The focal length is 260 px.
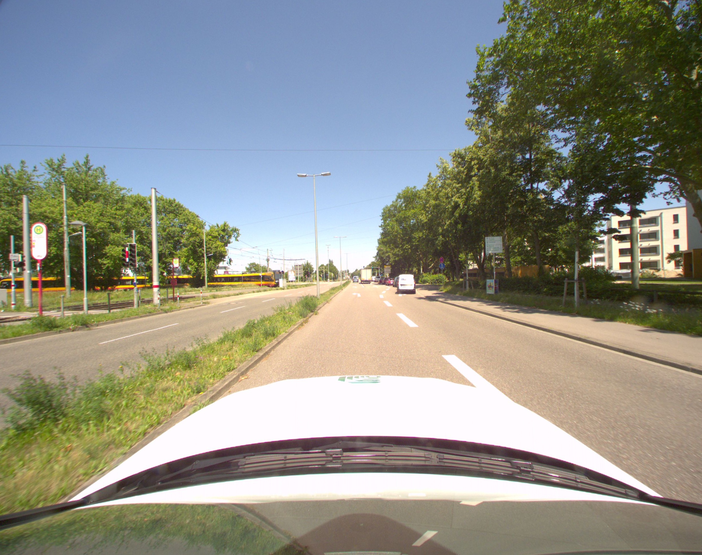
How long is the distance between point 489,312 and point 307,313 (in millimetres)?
7216

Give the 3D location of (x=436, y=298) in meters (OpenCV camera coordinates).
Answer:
(5.40, 1.51, 17.54)

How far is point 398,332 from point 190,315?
11.1 metres

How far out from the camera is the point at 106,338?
8057 millimetres

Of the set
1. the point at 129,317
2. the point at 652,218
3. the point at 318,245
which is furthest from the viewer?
the point at 652,218

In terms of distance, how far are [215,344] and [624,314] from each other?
11.4 meters

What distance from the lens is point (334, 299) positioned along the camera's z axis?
19.0 metres

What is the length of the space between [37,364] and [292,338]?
16.6ft

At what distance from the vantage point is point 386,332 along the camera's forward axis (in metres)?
7.34

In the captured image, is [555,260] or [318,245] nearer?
[318,245]

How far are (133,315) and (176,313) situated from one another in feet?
6.99

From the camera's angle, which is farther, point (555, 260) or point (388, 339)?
point (555, 260)

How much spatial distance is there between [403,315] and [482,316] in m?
2.99

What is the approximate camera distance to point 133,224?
44.6m

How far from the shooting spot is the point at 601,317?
8.34 metres

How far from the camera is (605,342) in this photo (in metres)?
5.64

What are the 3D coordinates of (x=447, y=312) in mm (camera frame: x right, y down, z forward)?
(3985, 1568, 11489)

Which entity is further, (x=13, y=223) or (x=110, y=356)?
(x=13, y=223)

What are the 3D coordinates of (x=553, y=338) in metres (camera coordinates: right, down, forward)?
(4.87, 1.51, 6.47)

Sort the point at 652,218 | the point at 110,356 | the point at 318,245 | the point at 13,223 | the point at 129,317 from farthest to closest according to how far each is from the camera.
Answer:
the point at 652,218 → the point at 13,223 → the point at 318,245 → the point at 129,317 → the point at 110,356

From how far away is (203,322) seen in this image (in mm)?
10547

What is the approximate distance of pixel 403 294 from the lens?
24164mm

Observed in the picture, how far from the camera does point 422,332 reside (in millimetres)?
7333
